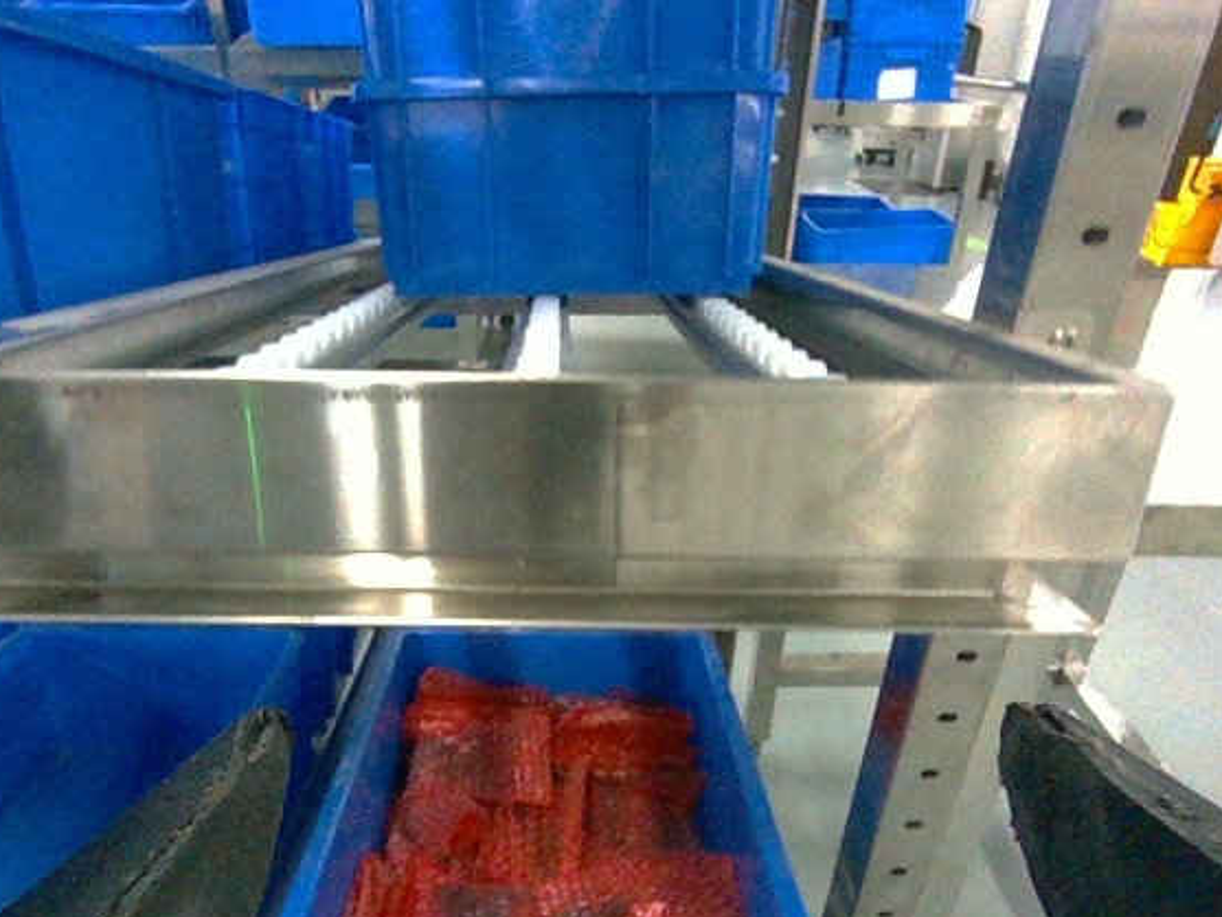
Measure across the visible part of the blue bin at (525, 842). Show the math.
True size ≈ 34.3 cm
Endpoints: (310, 842), (779, 842)
Size in the image = 779 - 310 = 469 px
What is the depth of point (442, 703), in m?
0.922
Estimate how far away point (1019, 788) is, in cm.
9.9
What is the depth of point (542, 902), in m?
0.687
